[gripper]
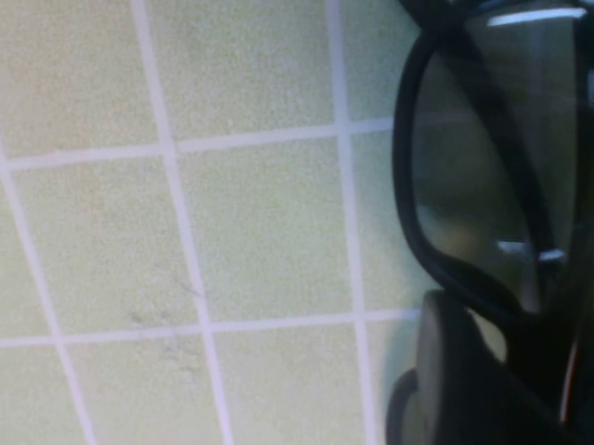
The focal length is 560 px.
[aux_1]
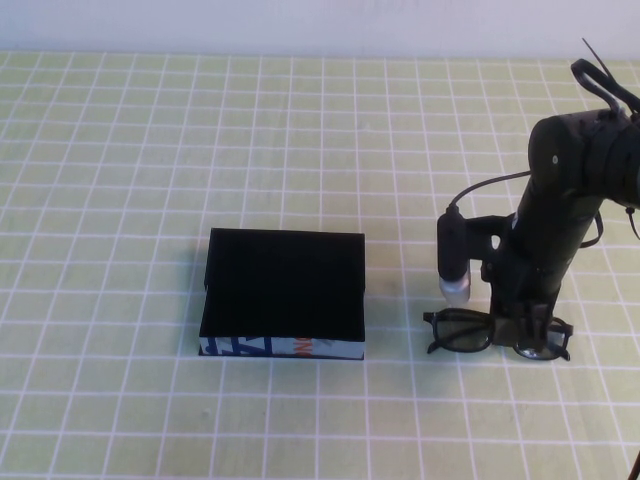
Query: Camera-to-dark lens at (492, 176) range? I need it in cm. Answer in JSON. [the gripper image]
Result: {"value_cm": 12.9}
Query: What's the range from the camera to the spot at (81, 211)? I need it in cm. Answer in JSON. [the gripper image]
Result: {"value_cm": 14.2}
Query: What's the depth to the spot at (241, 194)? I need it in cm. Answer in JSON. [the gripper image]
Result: {"value_cm": 13.8}
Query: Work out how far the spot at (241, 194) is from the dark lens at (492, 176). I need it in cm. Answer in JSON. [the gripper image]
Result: {"value_cm": 5.9}
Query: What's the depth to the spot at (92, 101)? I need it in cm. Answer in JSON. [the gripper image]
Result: {"value_cm": 13.2}
